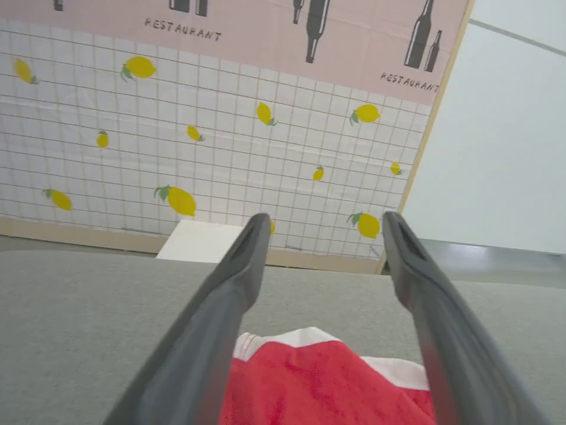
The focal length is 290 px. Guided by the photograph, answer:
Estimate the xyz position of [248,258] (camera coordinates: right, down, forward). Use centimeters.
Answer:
(-1.0, 1.4, 8.8)

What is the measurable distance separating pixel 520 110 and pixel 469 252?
25.94 inches

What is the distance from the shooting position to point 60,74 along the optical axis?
2.367 feet

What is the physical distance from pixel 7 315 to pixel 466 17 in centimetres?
102.5

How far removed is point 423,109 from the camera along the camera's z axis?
765 mm

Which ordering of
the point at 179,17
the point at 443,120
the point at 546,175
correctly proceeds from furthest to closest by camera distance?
the point at 546,175 → the point at 443,120 → the point at 179,17

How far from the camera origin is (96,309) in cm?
32.0

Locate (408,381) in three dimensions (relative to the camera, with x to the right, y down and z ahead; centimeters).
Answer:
(12.4, 16.7, 27.5)

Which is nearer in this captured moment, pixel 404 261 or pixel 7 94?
pixel 404 261

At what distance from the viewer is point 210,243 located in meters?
0.830

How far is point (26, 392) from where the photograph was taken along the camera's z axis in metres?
0.238

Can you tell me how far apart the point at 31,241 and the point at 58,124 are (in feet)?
1.310

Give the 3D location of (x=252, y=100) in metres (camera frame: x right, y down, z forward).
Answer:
(-0.079, -0.294, 0.754)

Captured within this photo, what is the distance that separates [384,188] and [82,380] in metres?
0.813

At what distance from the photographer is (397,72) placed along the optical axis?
724 millimetres

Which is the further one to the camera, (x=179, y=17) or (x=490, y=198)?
(x=490, y=198)

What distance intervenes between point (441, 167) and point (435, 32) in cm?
50.3

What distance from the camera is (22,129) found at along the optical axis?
784 millimetres

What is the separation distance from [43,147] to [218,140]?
46.2 centimetres

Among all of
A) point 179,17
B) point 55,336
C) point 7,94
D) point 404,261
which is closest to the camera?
point 404,261

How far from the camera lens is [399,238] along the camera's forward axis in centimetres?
8.9

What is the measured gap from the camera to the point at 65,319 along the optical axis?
0.304 m

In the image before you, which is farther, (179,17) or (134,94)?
(134,94)
